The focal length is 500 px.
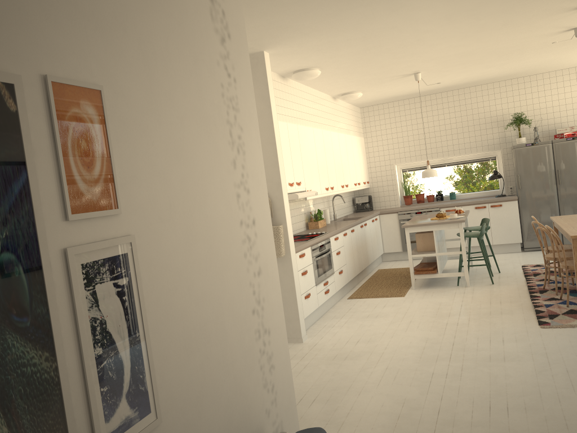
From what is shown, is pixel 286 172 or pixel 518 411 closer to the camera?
pixel 518 411

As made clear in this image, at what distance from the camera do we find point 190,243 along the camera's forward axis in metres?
1.37

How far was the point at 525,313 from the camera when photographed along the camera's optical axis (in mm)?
4969

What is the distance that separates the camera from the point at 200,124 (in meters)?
1.48

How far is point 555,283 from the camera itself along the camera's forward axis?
5.43 m

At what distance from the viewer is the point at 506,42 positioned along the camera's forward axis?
5847 mm

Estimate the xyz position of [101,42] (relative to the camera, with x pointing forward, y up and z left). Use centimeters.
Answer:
(113, 39, 42)

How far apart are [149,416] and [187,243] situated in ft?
1.45

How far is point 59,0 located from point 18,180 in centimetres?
41

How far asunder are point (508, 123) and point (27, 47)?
28.3 feet

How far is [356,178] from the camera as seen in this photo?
8.71m

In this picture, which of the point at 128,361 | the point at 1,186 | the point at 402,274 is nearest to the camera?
the point at 1,186

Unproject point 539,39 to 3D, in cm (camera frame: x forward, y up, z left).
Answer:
(590, 205, -296)

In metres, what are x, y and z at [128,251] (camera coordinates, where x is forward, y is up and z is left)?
(1.13, -0.09, 0.36)

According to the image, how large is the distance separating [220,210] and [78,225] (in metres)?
0.57

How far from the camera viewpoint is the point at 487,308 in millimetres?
5312

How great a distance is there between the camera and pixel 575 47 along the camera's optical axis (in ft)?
21.8

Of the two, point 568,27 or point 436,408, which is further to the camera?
point 568,27

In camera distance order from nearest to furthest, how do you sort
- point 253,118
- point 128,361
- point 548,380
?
point 128,361, point 253,118, point 548,380

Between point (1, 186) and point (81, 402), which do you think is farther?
point (81, 402)

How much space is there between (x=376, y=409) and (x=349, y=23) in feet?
10.3

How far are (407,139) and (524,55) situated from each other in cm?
284

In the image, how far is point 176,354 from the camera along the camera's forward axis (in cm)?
126
